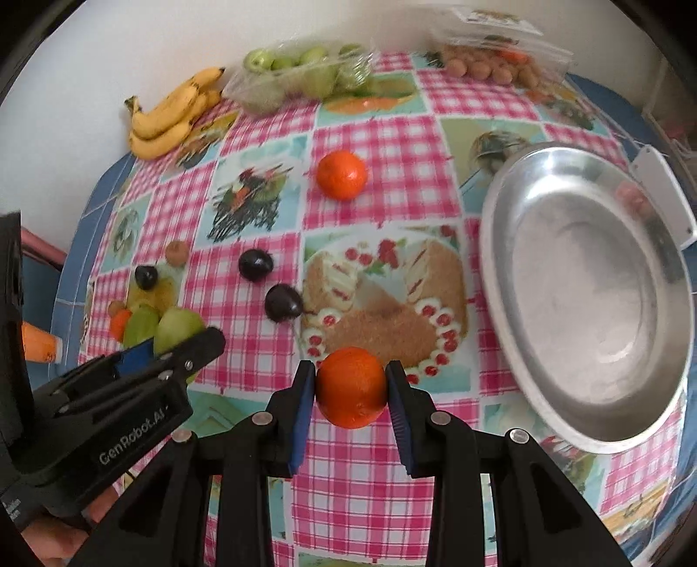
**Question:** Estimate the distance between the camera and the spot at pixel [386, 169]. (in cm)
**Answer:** 20.2 cm

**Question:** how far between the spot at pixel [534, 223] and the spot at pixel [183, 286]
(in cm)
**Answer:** 30.8 cm

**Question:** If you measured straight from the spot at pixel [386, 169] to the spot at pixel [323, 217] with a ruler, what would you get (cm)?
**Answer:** 6.6 cm

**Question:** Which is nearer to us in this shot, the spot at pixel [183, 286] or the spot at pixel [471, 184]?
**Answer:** the spot at pixel [471, 184]

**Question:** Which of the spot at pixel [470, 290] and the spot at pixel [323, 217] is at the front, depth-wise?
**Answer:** the spot at pixel [470, 290]

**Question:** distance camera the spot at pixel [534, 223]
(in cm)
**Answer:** 16.0 cm

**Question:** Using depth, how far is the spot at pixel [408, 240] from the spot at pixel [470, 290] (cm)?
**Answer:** 5.5 cm

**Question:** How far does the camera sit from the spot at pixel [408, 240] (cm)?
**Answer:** 18.1 cm

